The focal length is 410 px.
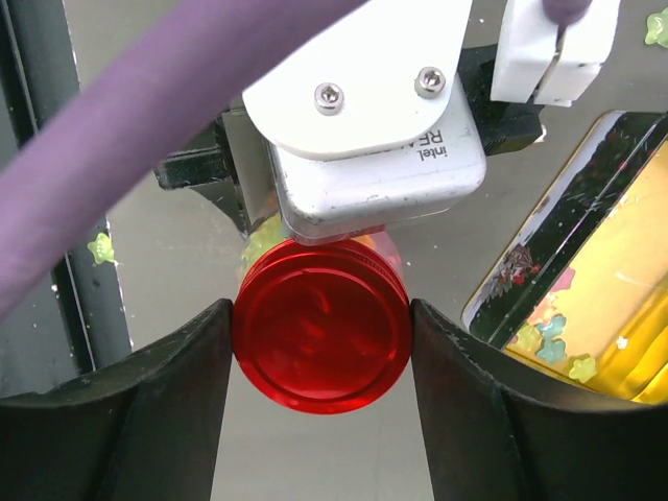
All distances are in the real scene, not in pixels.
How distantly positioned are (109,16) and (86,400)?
0.756 ft

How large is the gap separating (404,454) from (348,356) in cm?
24.4

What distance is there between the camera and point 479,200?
0.865ft

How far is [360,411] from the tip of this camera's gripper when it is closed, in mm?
201

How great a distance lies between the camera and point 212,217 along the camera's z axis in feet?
0.848

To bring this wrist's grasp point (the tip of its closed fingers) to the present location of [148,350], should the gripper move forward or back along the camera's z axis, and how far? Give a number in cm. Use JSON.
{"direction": "back", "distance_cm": 5.3}

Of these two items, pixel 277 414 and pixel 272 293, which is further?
pixel 277 414

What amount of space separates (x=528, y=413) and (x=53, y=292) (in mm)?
302

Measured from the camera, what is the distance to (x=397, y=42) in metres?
0.076

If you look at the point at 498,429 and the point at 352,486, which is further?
the point at 352,486

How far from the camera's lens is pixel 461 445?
8.1 centimetres

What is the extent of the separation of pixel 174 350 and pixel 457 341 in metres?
0.068

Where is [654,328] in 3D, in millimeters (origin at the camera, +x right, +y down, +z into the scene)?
(239, 55, 301)

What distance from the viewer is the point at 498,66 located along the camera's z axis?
76 mm

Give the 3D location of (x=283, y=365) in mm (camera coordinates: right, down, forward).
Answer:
(-18, 39, 142)

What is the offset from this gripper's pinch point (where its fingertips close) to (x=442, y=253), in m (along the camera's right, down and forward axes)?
(0.076, -0.021, 0.126)

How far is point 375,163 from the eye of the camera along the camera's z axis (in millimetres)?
79

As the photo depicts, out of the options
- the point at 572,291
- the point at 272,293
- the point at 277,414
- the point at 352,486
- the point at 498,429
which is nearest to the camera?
the point at 498,429

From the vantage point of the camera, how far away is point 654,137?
0.205 metres

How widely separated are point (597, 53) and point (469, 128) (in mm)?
23

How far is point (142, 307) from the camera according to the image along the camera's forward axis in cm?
27.8

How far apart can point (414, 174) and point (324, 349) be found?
0.261 ft

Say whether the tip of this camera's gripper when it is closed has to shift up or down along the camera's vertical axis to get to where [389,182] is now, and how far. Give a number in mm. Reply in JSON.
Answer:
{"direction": "up", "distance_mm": 34}

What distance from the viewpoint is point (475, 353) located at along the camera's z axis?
9.6 centimetres

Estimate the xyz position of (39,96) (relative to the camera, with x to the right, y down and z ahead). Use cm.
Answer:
(-17.4, -9.3, 23.9)

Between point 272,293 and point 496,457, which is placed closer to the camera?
point 496,457

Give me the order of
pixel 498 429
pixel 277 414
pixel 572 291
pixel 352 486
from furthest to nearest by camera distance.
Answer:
pixel 352 486, pixel 277 414, pixel 572 291, pixel 498 429
